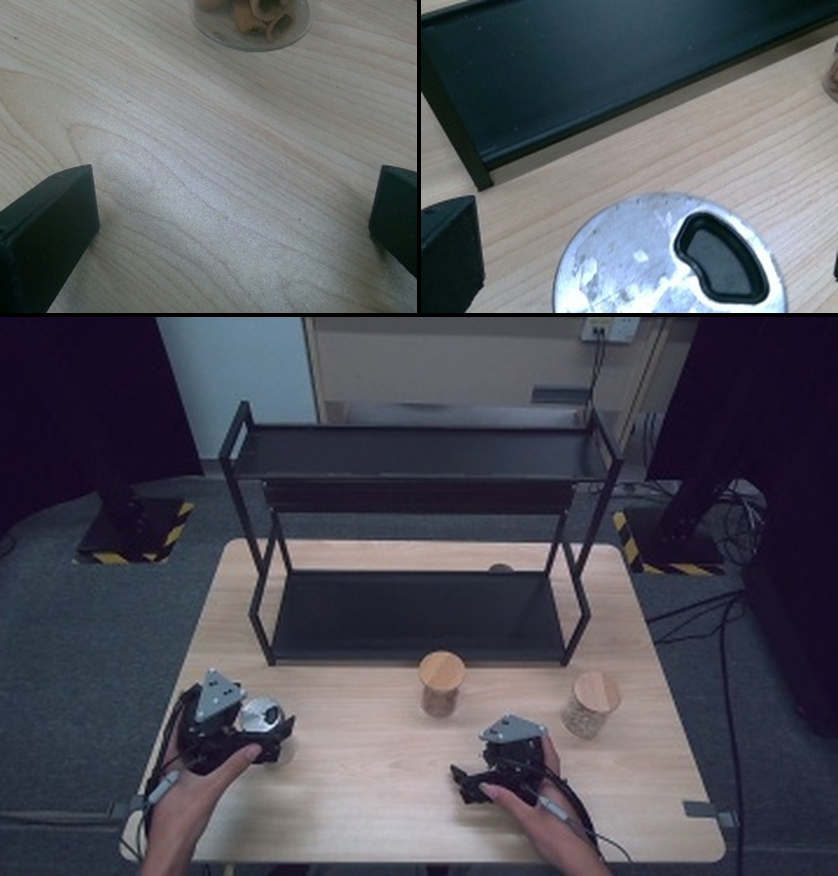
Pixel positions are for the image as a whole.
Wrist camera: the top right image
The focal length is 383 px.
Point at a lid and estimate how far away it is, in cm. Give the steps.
Location: (670, 293)
Edge pixels: (553, 295), (785, 295)
Size in pixels = 785 - 553 = 232 px
Physical size ≈ 5.0 cm
Distance = focal length * physical size / size in pixels = 383 * 5.0 / 232 = 8.3 cm
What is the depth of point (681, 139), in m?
0.234
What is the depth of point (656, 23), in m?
0.322
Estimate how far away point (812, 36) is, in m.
0.298
